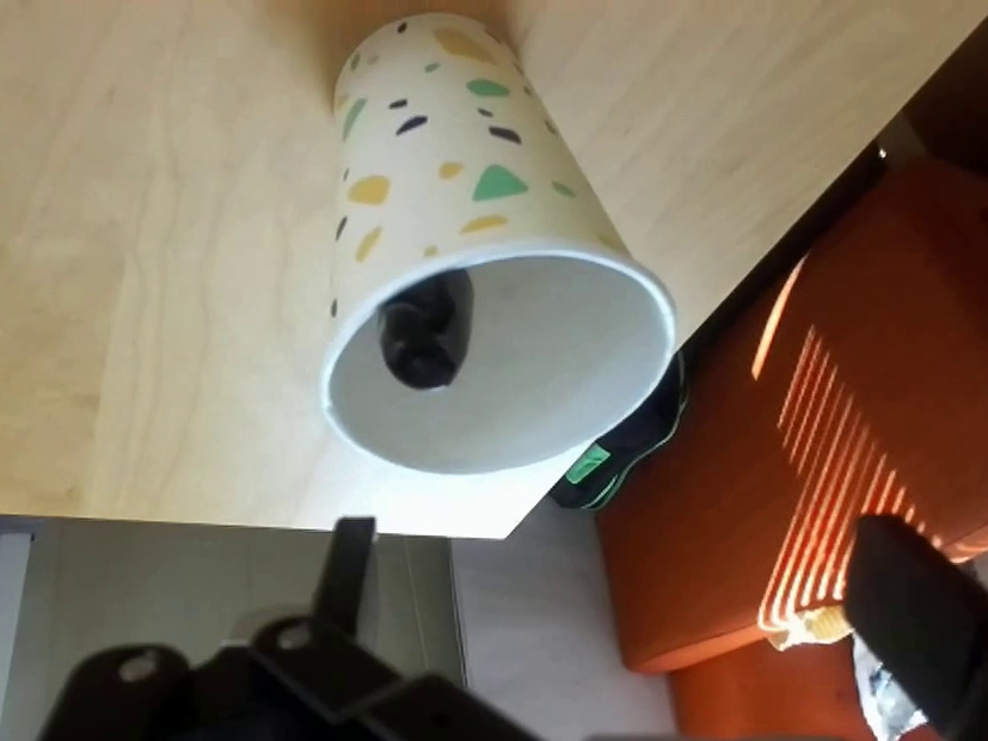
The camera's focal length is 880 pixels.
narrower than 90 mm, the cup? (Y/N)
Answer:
Y
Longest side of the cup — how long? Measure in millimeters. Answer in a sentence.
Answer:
In real life, the cup is about 114 mm long.
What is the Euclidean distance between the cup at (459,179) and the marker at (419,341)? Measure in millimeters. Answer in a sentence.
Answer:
From the cup to the marker it is 46 mm.
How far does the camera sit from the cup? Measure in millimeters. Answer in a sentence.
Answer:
The range from the camera to the cup is 195 mm.
